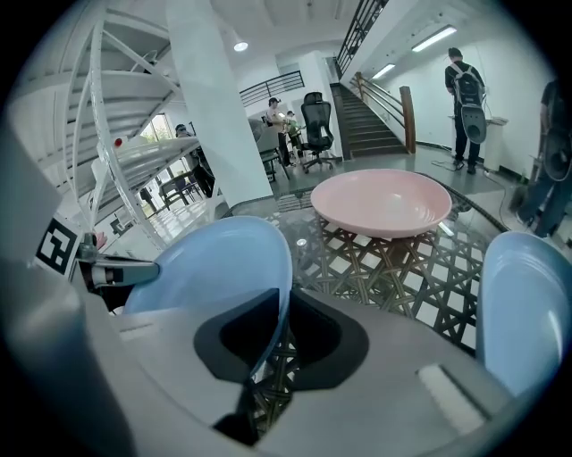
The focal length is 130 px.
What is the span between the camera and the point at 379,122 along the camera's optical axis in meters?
2.338

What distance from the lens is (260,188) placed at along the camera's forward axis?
31.90 inches

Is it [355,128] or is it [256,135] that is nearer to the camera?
[256,135]

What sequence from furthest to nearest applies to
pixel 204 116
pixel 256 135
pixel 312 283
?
1. pixel 256 135
2. pixel 204 116
3. pixel 312 283

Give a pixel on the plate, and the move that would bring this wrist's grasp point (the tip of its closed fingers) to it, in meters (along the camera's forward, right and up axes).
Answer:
[210, 263], offset (0.044, -0.090, 0.001)

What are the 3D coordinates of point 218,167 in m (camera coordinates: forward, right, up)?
(0.640, -0.370, 0.291)

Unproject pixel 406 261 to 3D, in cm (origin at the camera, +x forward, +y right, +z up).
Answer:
(13.5, 15.0, -5.0)

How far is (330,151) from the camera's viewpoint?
2.612m

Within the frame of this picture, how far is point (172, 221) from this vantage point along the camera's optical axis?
2.390 ft

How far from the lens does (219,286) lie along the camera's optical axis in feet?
0.452

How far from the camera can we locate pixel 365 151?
7.066 ft

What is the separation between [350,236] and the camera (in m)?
0.201

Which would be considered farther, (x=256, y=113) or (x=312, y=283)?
(x=256, y=113)

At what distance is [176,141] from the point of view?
0.479m

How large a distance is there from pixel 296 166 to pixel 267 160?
1.264 meters

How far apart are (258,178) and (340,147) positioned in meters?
2.019

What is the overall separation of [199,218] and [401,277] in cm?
79.2

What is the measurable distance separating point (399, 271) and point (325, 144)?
2116 millimetres
